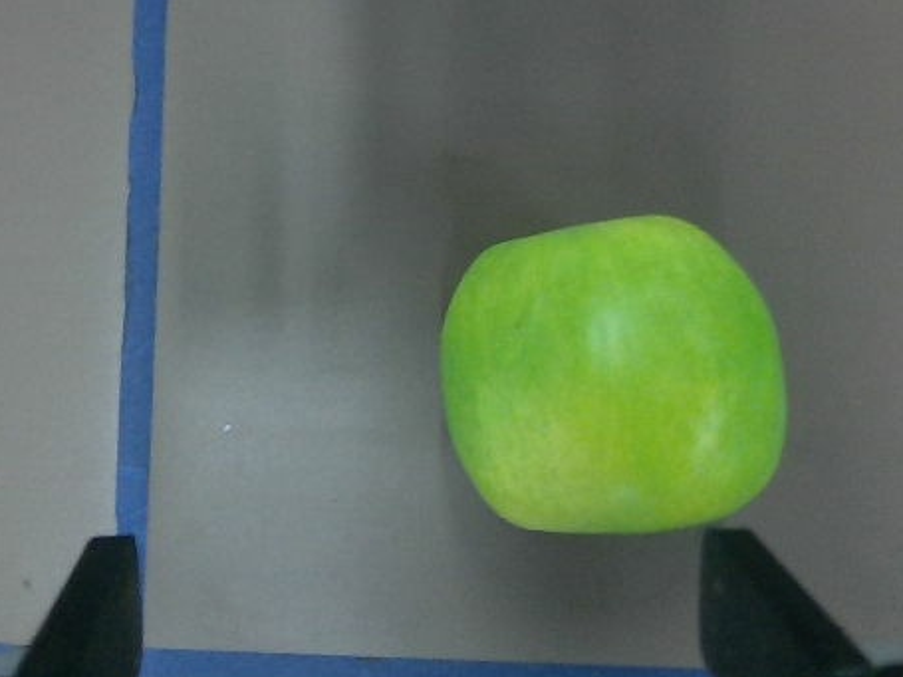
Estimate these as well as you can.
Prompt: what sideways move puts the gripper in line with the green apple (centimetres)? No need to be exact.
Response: 5 to the right

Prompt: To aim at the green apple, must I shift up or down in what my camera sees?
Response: up

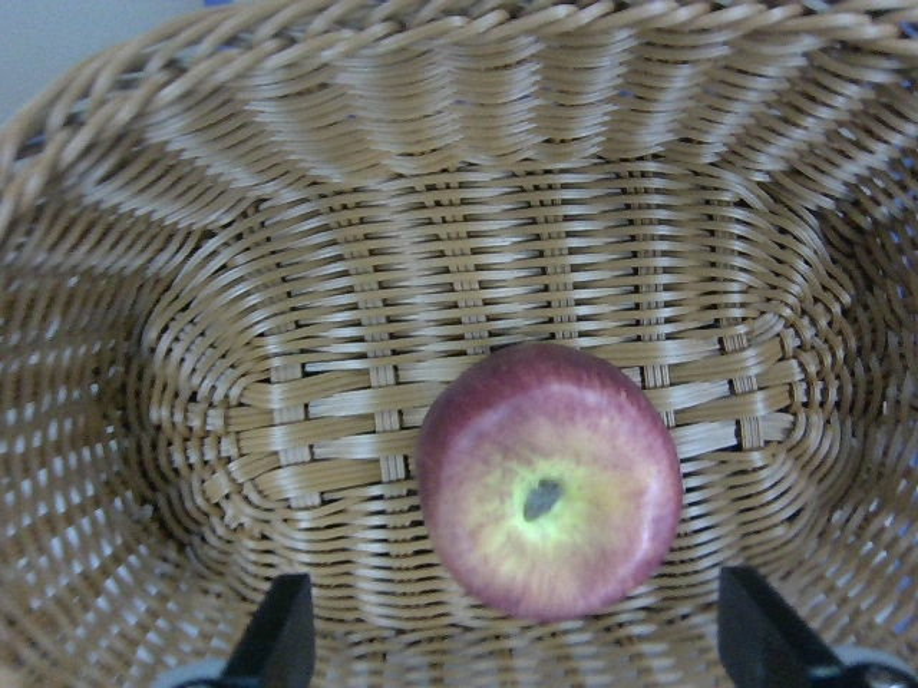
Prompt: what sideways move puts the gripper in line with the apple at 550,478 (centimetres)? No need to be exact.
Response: 1 to the right

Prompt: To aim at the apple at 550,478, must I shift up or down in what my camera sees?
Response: up

